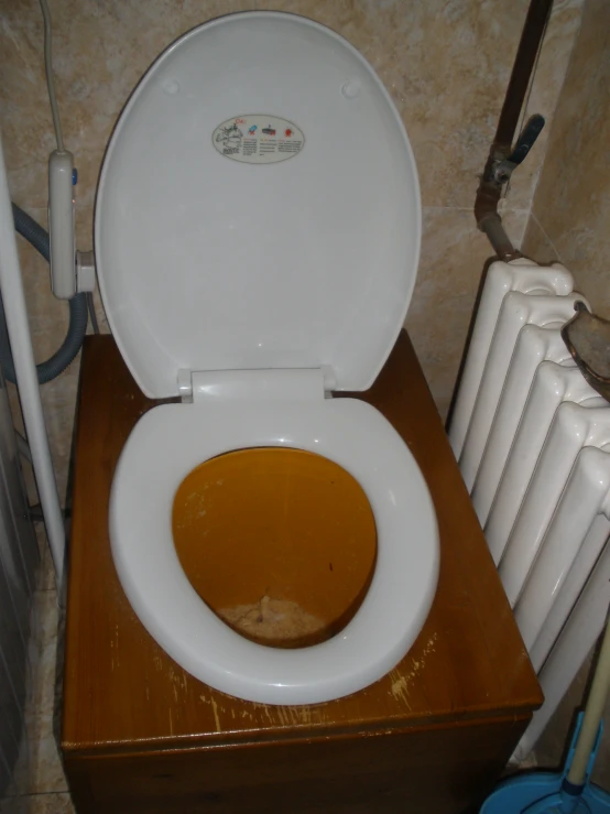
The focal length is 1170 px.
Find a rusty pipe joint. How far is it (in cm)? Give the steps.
Position in the image: (491, 210)
Edges: (492, 148), (501, 259)
Apparent span = √((501 − 492)² + (259 − 148)²) = 111 px
Physical span ≈ 13.5 cm
Depth = focal length × physical span ÷ apparent span = 1170 × 13.5 ÷ 111 = 142.3 cm
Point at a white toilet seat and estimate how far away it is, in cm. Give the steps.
Position in the image: (185, 608)
Edges: (117, 471), (425, 615)
Apparent span = √((425 − 117)² + (615 − 471)²) = 340 px
Physical span ≈ 37.0 cm
Depth = focal length × physical span ÷ apparent span = 1170 × 37.0 ÷ 340 = 127.3 cm
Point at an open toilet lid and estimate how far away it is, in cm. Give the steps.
Position in the image: (257, 207)
Edges: (240, 366), (276, 12)
Apparent span = √((276 − 240)² + (366 − 12)²) = 356 px
Physical span ≈ 39.6 cm
Depth = focal length × physical span ÷ apparent span = 1170 × 39.6 ÷ 356 = 130.1 cm
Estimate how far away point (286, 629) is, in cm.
155.1
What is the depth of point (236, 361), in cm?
142.7
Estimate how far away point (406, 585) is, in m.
1.256
